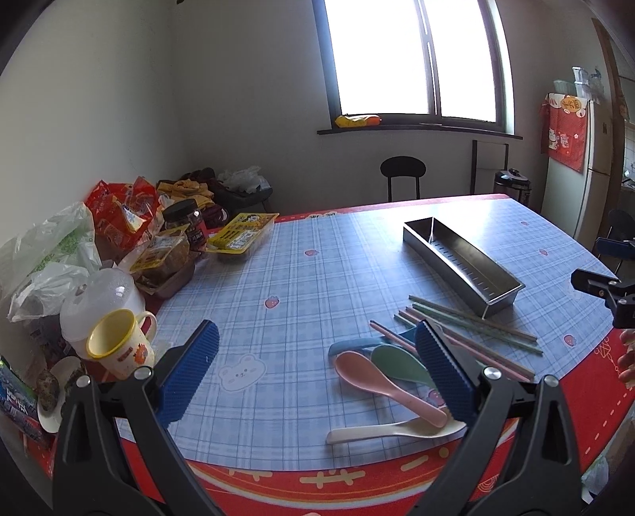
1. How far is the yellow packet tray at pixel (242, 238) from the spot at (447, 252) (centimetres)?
44.4 cm.
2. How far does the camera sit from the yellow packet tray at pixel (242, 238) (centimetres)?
53.1 cm.
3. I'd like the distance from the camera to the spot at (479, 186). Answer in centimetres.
143.9 cm.
